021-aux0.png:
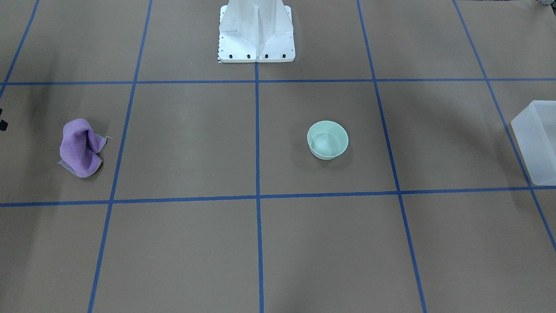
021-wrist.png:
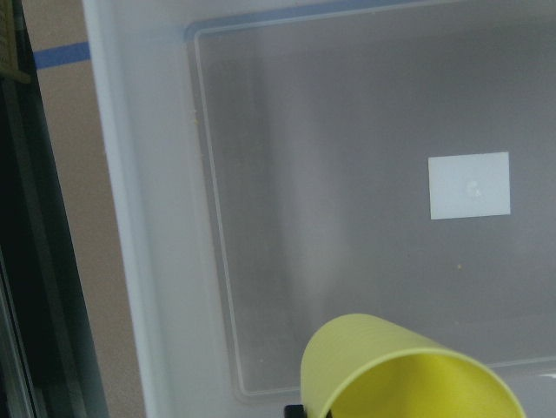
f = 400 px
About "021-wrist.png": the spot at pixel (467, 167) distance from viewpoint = 0.227 meters
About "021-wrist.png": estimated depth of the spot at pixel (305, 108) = 0.227 meters
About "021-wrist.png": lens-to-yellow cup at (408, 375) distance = 0.208 meters
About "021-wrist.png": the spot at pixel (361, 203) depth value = 0.230 meters
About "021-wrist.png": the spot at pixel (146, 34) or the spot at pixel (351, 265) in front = The spot at pixel (146, 34)
